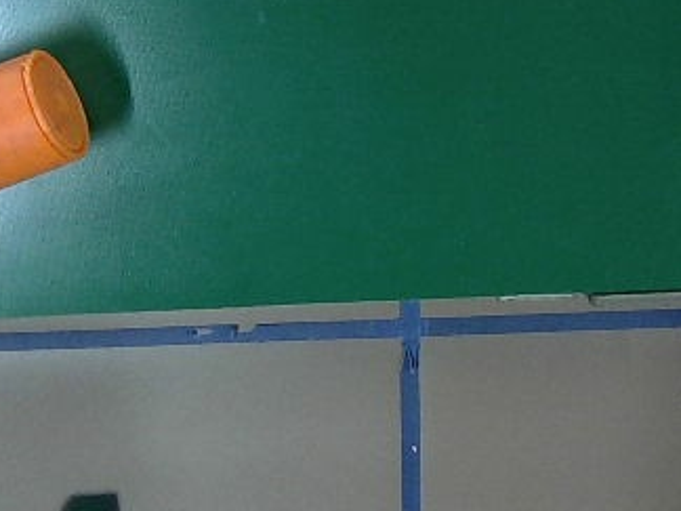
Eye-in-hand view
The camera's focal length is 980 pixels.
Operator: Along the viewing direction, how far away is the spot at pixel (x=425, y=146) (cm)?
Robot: The camera is 40.2 cm from the spot at pixel (x=425, y=146).
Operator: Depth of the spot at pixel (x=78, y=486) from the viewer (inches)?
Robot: The spot at pixel (x=78, y=486) sits about 21.2 in away.
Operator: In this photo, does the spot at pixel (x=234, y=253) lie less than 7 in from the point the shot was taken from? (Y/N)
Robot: N.
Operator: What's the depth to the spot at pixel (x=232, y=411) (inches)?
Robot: That's 20.6 in.
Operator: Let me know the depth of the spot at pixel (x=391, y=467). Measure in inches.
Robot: The spot at pixel (x=391, y=467) sits about 21.0 in away.
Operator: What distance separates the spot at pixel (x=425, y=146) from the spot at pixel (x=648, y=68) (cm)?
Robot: It comes to 9.5 cm.
